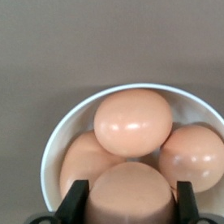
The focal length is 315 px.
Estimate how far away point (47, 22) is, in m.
0.20
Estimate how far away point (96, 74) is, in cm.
20.9
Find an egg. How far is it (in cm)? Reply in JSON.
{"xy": [131, 213], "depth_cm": 12.9}
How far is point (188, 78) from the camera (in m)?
0.21
